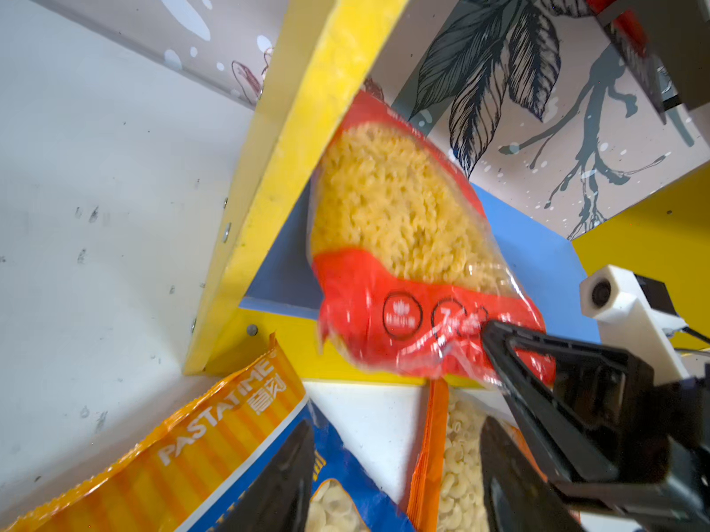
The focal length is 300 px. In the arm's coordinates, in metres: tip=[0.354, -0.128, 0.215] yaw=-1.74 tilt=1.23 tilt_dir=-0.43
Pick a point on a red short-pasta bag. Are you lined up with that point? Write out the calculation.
Red short-pasta bag: pixel (400, 231)
Where the gripper would land if lowered straight down: (232, 482)
Offset right in the image ≈ 0.010 m
Offset up in the image ≈ 0.093 m
Image right, in the arm's axes = (cos(yaw), sin(yaw)) = (cos(-1.74), sin(-1.74)) = (-0.168, -0.986)
Image up, in the arm's axes = (-sin(yaw), cos(yaw)) = (0.986, -0.168)
Move = offset right * image right + offset up * image up = 0.010 * (-0.168, -0.986) + 0.093 * (0.986, -0.168) = (0.090, -0.025) m
Goal = tip + move = (0.354, -0.128) + (0.090, -0.025) = (0.444, -0.153) m
Length of the move = sqrt(0.090^2 + (-0.025)^2) = 0.093 m
Lined up (within 0.02 m)? 0.093 >= 0.02, so no
